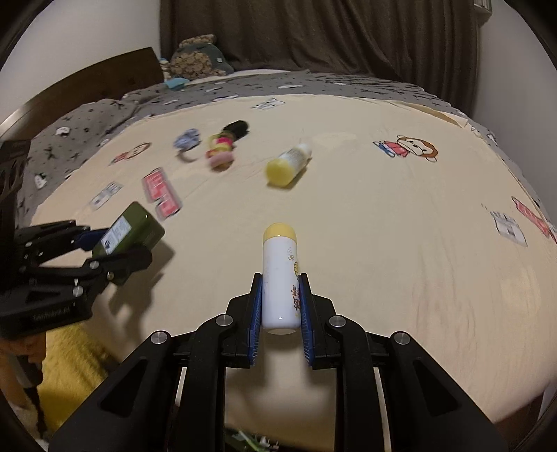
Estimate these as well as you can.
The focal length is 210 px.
Prompt: Identify the one closer to the camera: the point at (413, 198) or the yellow cap at (280, 233).
Response: the yellow cap at (280, 233)

Prompt: distance from camera to the stuffed toy at (196, 58)?
Response: 117.2 cm

Prompt: How far back from the lens is the grey patterned blanket at (313, 87)?
Response: 59.6 cm

